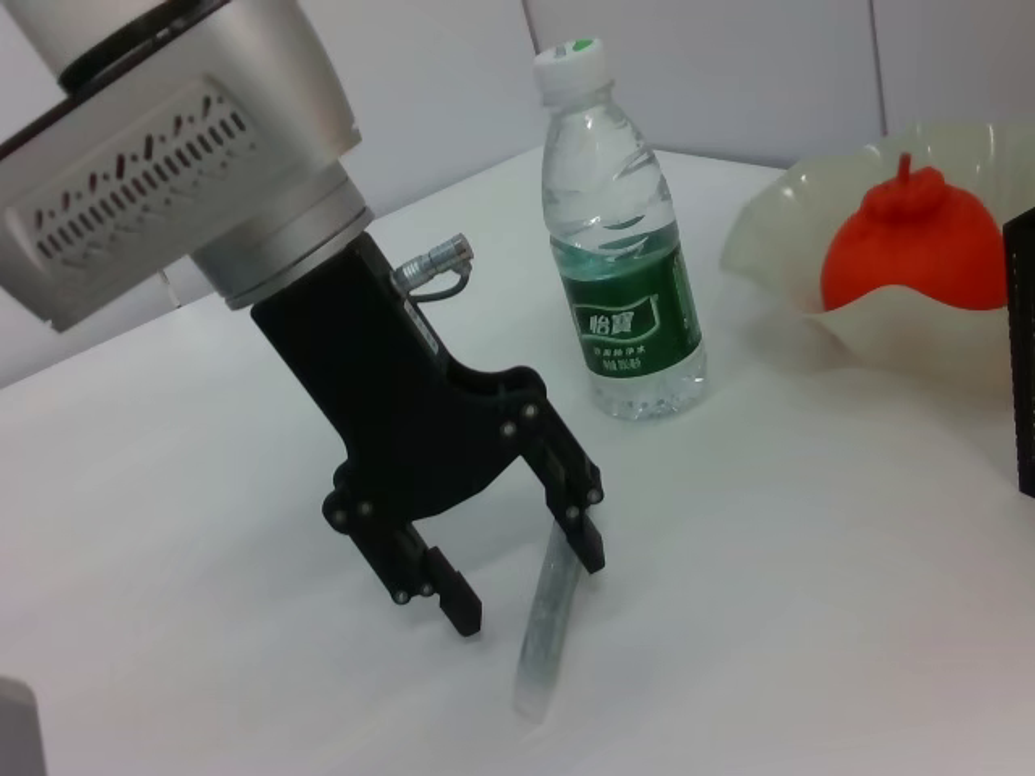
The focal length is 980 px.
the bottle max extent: 177 mm
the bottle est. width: 56 mm
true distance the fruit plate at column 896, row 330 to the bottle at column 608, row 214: 134 mm
